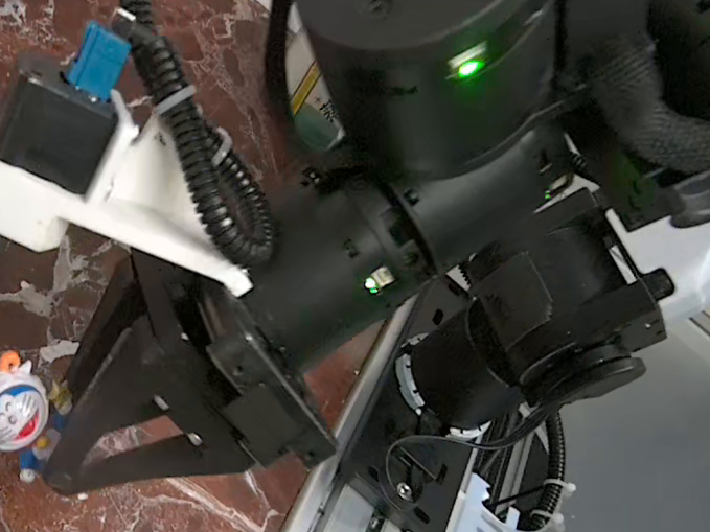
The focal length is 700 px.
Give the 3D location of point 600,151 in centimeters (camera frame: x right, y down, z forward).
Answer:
(6.5, -2.9, 24.8)

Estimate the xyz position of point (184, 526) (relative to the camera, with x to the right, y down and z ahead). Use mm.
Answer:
(-85, 125, 346)

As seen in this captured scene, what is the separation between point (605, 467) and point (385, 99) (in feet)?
1.499

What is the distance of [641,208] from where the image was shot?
0.808ft

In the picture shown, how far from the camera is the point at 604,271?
395 millimetres

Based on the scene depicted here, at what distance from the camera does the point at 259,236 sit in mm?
219

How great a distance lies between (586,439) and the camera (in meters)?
0.581

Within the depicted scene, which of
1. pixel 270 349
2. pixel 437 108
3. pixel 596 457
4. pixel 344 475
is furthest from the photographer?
pixel 596 457

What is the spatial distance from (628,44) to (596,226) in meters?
0.194

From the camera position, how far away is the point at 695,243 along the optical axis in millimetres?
381

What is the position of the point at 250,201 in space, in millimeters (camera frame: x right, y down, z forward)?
(-33, -18, 220)

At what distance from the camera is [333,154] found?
24.7 cm

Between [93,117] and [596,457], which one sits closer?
[93,117]

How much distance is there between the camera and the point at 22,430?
0.257 meters

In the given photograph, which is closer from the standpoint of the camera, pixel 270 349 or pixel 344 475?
pixel 270 349

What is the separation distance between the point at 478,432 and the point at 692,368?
11.72 inches

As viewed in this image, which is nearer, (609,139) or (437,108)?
(437,108)

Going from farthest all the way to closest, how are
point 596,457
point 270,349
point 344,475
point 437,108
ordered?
point 596,457, point 344,475, point 270,349, point 437,108

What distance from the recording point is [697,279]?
0.383 meters

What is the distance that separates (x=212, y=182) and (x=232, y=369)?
0.173 feet

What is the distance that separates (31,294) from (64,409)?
12.0 cm

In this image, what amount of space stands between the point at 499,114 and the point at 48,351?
0.836 ft

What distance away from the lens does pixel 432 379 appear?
470 millimetres
